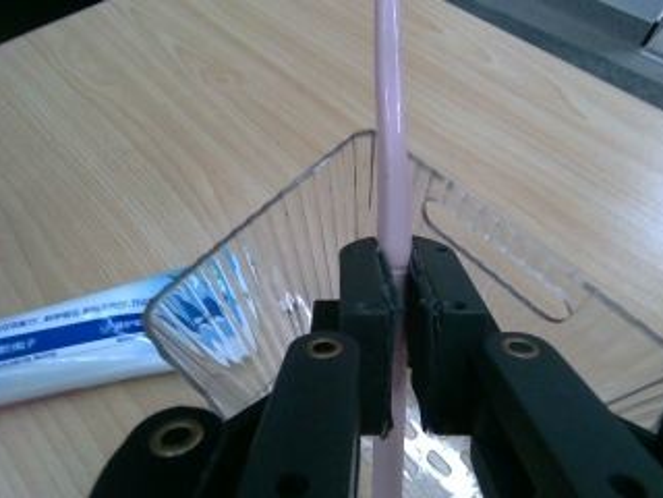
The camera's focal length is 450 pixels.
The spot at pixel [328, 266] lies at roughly 18 centimeters from the camera.
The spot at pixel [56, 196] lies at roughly 29 centimeters from the camera.
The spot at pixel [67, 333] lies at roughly 21 centimeters from the camera.
